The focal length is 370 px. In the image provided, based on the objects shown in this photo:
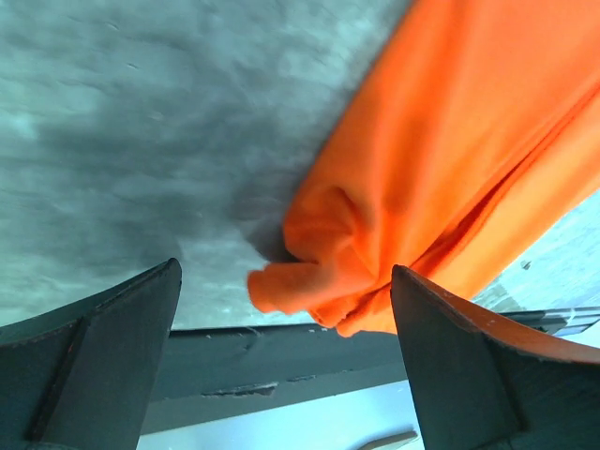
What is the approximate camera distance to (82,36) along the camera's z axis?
3.52 inches

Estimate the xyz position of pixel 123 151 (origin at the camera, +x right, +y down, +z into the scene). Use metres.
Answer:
(-0.055, -0.024, 0.114)

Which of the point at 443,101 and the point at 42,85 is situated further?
the point at 443,101

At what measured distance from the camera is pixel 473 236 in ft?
0.68

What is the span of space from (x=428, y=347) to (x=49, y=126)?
0.407 ft

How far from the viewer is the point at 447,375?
9.1 cm

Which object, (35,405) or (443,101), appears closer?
(35,405)

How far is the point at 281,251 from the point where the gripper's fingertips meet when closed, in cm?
3.0

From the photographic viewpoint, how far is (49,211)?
0.392ft

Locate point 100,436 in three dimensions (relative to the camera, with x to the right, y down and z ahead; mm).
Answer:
(-50, 53, 92)

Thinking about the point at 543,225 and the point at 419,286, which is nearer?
the point at 419,286

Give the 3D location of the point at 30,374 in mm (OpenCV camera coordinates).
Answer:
(-50, 28, 68)

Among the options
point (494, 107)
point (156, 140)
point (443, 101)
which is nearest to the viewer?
point (156, 140)

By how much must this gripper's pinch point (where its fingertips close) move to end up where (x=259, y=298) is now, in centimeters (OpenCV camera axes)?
(-1.1, 1.4, 1.2)

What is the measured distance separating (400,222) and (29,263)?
15.1 cm

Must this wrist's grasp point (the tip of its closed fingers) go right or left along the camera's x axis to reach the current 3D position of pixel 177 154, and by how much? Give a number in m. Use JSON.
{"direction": "left", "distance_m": 0.034}

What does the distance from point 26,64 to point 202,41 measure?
0.04m

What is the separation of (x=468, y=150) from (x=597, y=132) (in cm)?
8.7

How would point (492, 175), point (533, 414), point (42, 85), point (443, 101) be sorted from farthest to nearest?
point (492, 175)
point (443, 101)
point (42, 85)
point (533, 414)

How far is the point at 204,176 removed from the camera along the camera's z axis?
13.2 cm

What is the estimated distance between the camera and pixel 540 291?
0.39 meters

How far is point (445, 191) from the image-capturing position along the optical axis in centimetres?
18.0

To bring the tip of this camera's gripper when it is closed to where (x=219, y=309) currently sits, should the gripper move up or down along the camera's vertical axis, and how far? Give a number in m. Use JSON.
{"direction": "down", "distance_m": 0.026}

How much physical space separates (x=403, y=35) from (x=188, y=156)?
0.266 feet

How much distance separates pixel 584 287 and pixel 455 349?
47.5cm

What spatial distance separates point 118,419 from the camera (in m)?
0.10

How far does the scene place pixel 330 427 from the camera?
0.46m
